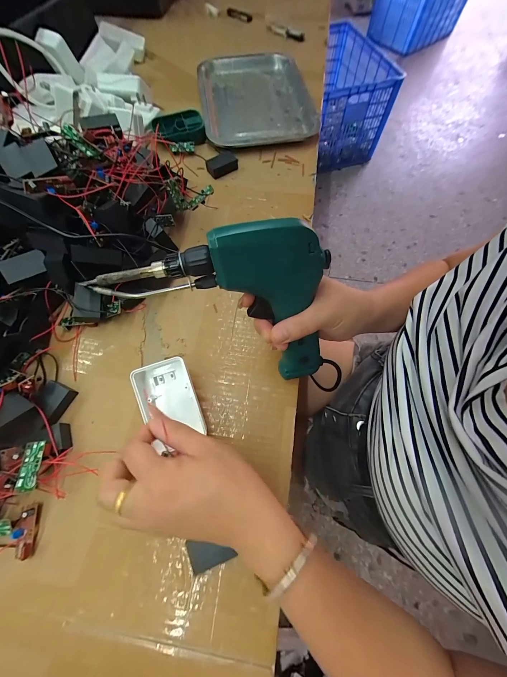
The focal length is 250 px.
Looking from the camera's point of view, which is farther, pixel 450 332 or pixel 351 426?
pixel 351 426

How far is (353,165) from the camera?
176.2 cm

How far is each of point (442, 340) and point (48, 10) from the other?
86.4cm

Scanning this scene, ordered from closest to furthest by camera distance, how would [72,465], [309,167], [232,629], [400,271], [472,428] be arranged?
[472,428] → [232,629] → [72,465] → [309,167] → [400,271]

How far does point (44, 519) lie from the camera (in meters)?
0.253

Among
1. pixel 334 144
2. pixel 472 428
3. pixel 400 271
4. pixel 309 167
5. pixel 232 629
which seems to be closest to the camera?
pixel 472 428

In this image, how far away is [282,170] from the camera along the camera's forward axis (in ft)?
1.478

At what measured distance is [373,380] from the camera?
0.405 meters

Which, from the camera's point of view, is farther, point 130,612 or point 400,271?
point 400,271

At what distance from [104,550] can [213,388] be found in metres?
0.180

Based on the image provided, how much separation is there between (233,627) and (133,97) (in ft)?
2.577

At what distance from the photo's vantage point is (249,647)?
0.217 m

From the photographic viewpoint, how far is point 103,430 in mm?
284

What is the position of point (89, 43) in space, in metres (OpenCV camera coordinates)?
(-0.345, -0.622, 0.537)

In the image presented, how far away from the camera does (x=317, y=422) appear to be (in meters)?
0.470

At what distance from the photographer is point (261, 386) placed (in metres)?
0.300

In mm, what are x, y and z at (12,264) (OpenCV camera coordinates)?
(-282, -86, 298)

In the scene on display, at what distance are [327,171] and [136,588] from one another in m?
2.093

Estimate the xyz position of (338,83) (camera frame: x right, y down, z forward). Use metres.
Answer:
(0.659, -1.968, 1.970)

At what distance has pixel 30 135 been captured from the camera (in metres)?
0.314

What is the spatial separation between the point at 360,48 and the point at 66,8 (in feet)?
6.702

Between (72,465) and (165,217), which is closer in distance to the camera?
(72,465)

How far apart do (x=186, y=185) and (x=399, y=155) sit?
82.72 inches
